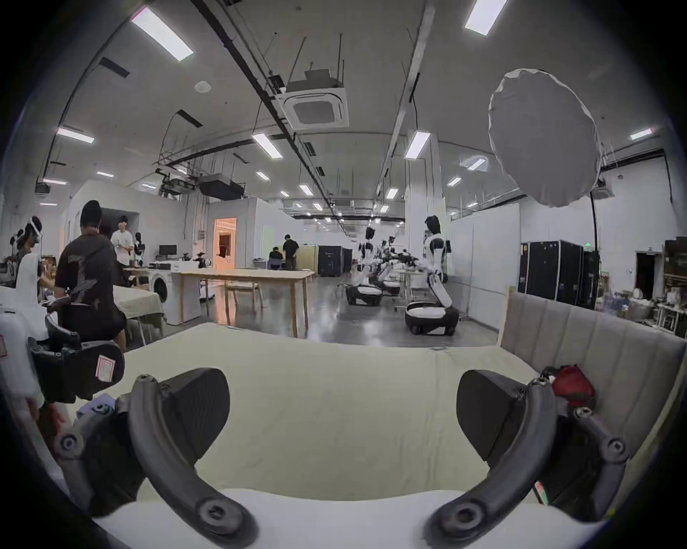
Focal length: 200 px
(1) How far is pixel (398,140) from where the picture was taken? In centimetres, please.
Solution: Pixel (398,140) appears at a camera distance of 571.4 cm.
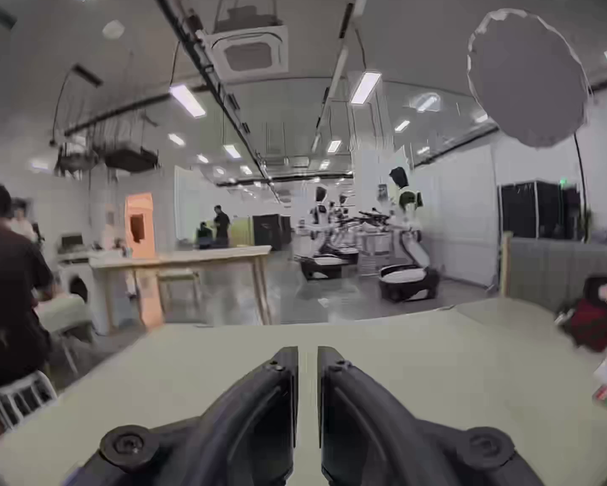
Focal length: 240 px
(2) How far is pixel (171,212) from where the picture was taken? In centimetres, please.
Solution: Pixel (171,212) appears at a camera distance of 630.8 cm.
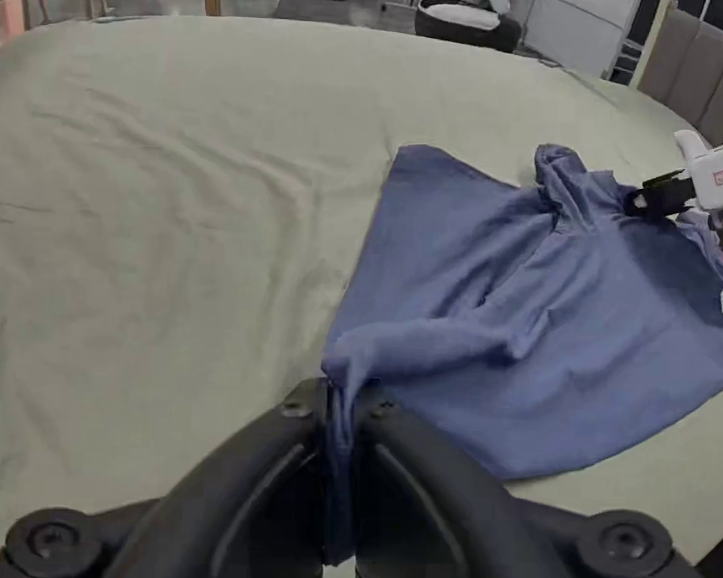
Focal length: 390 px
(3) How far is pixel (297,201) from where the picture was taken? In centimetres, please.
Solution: Pixel (297,201) appears at a camera distance of 36.3 cm.
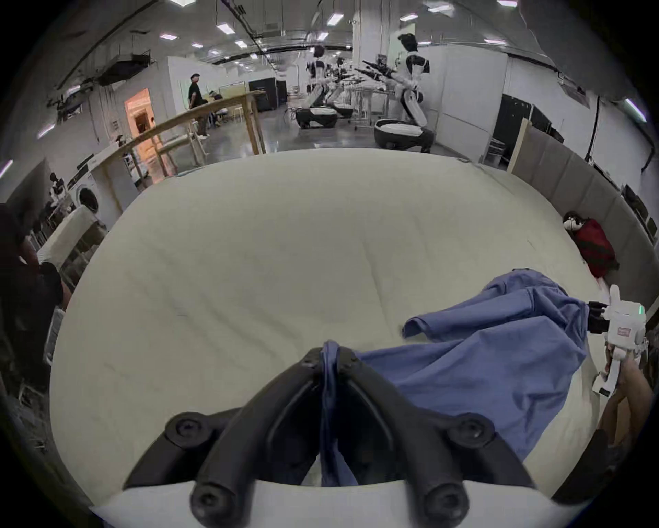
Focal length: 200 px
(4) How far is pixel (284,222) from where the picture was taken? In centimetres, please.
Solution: Pixel (284,222) appears at a camera distance of 35.8 cm.
